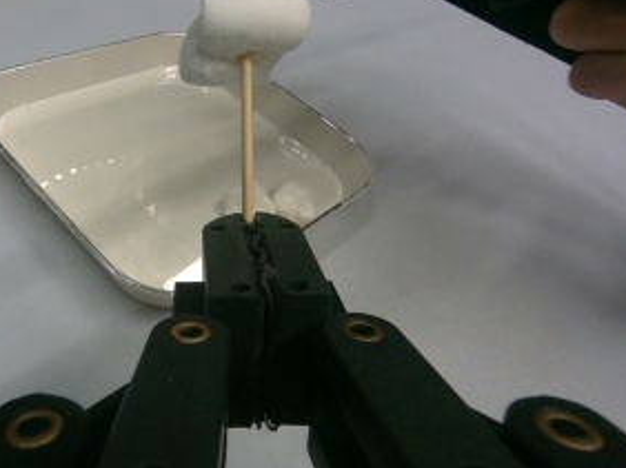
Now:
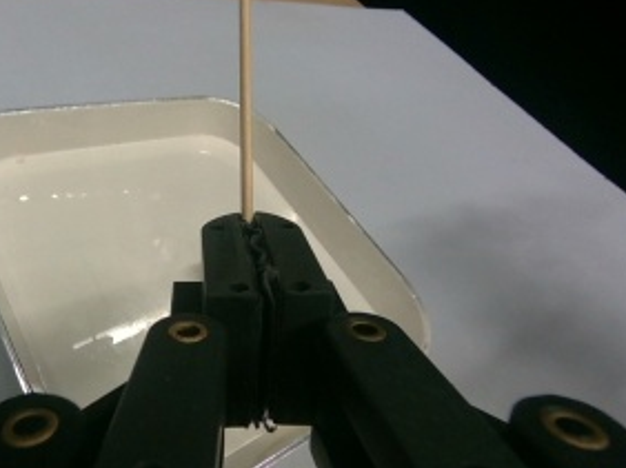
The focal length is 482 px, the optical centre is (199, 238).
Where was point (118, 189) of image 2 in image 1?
[111, 116]
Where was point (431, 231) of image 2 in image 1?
[376, 108]
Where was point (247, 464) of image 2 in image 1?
hidden
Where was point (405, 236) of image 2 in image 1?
[353, 115]
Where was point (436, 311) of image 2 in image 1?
[387, 164]
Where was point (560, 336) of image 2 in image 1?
[496, 168]
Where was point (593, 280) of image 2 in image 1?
[523, 124]
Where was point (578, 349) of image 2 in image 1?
[512, 175]
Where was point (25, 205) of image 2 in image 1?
[42, 137]
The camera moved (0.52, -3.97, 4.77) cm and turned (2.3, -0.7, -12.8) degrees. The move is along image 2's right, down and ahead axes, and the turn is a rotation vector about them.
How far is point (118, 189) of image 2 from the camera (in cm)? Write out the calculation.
Same point in image 1: (111, 116)
Lens distortion: small
Without the rotation = (111, 116) rotated by (-2.3, 0.7, 12.8) degrees = (145, 121)
Parallax in y = 121 − 189 = -68 px
Pixels from centre = 121 − 238 = -117 px
Depth = (focal length × move down − pixels from centre × move ahead) / parallax = (482 × (-3.97) − (-117) × 4.77) / (-68) = (-1913.54 − (-558.09)) / (-68) = -1355.45 / (-68) = 19.9 cm
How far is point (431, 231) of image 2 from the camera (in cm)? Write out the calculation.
Same point in image 1: (376, 108)
Lens distortion: small
Without the rotation = (376, 108) rotated by (-2.3, 0.7, 12.8) degrees = (403, 171)
Parallax in y = 171 − 231 = -60 px
Pixels from centre = 171 − 238 = -67 px
Depth = (focal length × move down − pixels from centre × move ahead) / parallax = (482 × (-3.97) − (-67) × 4.77) / (-60) = (-1913.54 − (-319.59)) / (-60) = -1593.95 / (-60) = 26.6 cm
